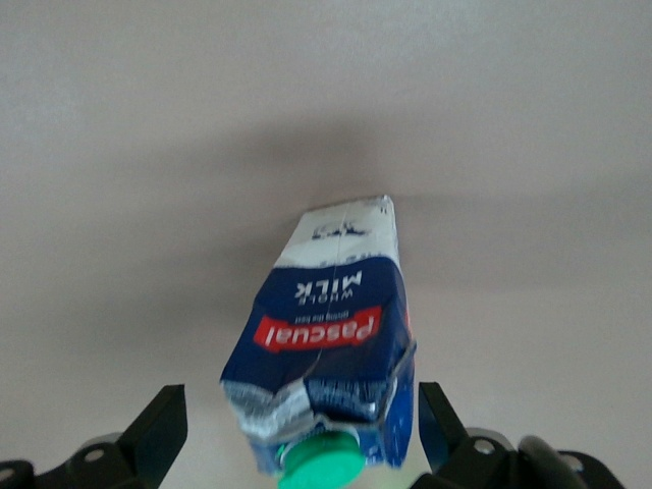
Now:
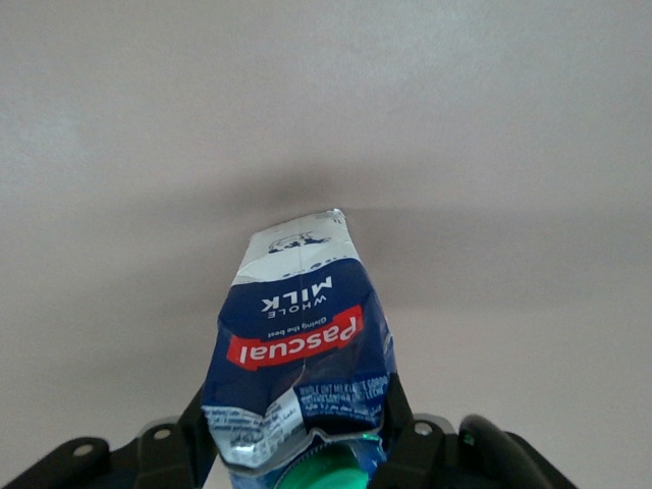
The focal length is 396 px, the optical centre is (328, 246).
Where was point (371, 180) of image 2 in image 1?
[376, 162]
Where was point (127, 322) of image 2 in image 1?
[140, 297]
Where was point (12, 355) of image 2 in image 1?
[32, 326]
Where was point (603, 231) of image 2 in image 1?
[602, 213]
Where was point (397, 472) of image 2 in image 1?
on the gripper
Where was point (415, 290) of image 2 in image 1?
[416, 268]
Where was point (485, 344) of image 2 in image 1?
[482, 319]
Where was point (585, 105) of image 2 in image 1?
[592, 88]
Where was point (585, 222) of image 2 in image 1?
[584, 204]
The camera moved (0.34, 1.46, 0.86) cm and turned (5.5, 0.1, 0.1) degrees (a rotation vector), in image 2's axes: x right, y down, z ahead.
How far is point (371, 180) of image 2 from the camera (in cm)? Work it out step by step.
In image 1: (376, 162)
Lens distortion: small
Without the rotation = (376, 162) rotated by (-5.5, -0.1, -0.1) degrees = (374, 201)
Shift in y = 201 - 180 = 21 px
Pixels from centre = 201 - 246 = -45 px
Depth = (focal length · move down - pixels from centre · move ahead) / shift = (396 · 1.46 - (-45) · 0.86) / 21 = (578.16 - (-38.7)) / 21 = 616.86 / 21 = 29.4 cm
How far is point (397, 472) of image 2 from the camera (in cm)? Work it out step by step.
In image 1: it moves with the camera, so can't triangulate
Depth by eye ≈ 8.8 cm
